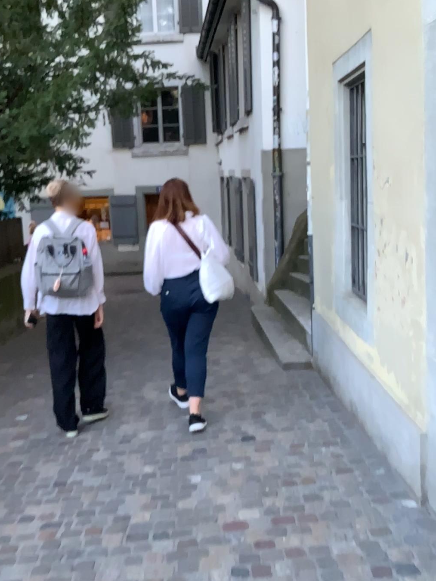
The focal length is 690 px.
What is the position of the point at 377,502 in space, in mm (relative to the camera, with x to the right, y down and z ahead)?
(750, 999, 3272)

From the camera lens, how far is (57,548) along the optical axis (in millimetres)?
3131

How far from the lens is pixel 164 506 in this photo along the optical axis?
347cm

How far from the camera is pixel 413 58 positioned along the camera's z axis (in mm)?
2850

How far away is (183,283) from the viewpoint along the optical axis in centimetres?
455

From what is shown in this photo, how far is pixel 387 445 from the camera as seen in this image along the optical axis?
376cm

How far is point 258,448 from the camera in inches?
164

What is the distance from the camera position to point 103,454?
4282mm

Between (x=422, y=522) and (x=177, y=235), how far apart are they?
234 centimetres

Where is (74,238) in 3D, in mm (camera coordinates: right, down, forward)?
(-934, -337, 4487)

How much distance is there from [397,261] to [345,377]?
153 centimetres

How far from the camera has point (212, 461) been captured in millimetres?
4018

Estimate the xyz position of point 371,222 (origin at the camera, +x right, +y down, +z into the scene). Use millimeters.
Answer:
(869, -386, 3924)

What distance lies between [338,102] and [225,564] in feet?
10.3

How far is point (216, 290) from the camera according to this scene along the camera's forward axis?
14.9 feet

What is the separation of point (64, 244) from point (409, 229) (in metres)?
2.29
